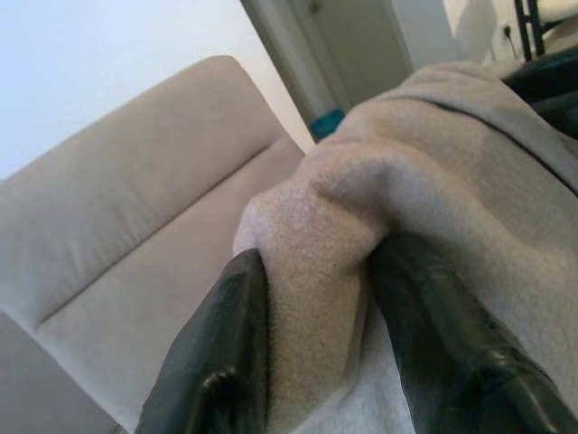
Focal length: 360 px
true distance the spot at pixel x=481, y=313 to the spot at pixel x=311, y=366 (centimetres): 3.5
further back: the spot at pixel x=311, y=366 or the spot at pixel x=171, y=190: spot at pixel x=171, y=190
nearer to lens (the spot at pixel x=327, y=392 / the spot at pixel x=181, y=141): spot at pixel x=327, y=392
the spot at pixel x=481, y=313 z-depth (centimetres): 6.3
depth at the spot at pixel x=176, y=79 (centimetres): 67.1
